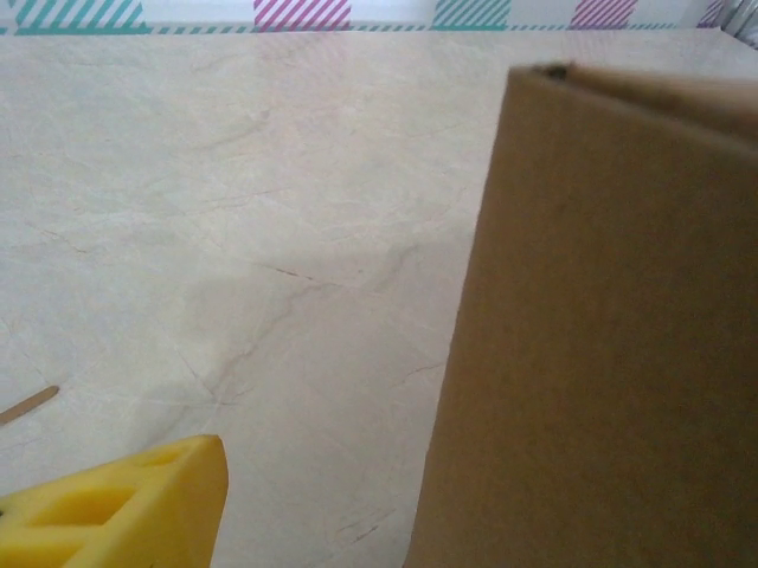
Question: If we cropped this photo down to only its right half, would the small wooden stick near 27,405 still be in it?
Answer: no

Question: If a rail moved the gripper sideways until it reached the small wooden stick near 27,405, would it carry the gripper left or right in the camera image?
Answer: left

